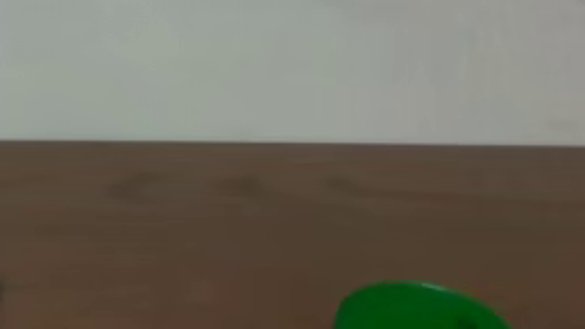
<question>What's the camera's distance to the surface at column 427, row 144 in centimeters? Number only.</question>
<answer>66.0</answer>
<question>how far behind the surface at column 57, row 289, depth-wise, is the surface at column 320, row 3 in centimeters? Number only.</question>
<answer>18.5</answer>
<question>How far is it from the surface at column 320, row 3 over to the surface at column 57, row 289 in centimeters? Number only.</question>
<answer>30.8</answer>
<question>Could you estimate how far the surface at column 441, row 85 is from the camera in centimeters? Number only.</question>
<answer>64.0</answer>
